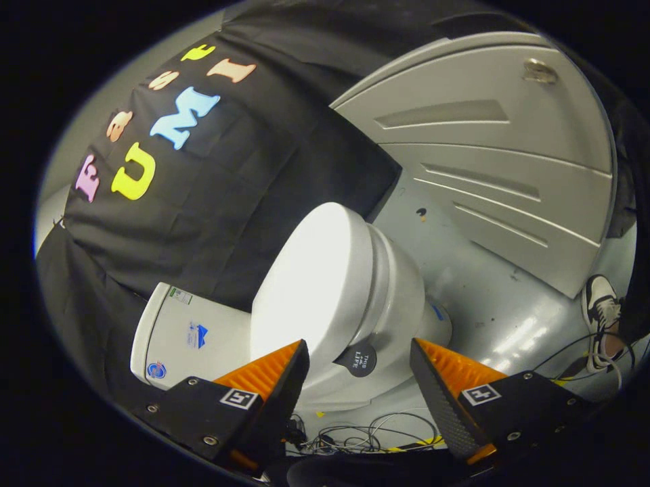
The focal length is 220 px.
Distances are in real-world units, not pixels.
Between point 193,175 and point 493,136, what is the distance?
44.65 inches

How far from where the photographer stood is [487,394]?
5.1 centimetres

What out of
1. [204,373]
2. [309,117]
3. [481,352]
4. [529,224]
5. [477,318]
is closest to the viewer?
[529,224]

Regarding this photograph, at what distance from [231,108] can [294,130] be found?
37.3cm

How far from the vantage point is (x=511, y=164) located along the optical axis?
141mm

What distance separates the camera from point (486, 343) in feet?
1.25

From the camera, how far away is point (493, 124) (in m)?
0.11

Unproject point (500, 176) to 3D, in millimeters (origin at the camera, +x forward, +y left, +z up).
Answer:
(176, -186, 88)

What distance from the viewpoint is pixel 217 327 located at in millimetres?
470

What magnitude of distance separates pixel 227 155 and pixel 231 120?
21.4cm

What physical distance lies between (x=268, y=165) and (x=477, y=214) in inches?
35.42

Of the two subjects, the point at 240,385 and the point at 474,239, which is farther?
the point at 474,239

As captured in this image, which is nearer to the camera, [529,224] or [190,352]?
[529,224]

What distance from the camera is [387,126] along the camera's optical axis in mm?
268

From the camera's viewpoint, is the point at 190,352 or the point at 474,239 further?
the point at 474,239

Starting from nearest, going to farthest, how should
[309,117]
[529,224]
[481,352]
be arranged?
[529,224] → [481,352] → [309,117]

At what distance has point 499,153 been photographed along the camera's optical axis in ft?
0.47

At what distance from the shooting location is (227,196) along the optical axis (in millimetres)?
966

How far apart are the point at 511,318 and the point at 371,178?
969mm

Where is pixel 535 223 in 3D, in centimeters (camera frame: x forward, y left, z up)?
(18.5, -26.0, 3.4)

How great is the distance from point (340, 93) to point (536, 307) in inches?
47.61

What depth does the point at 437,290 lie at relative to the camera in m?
0.59

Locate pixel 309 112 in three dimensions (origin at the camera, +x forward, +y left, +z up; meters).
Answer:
(0.901, 0.104, 0.726)
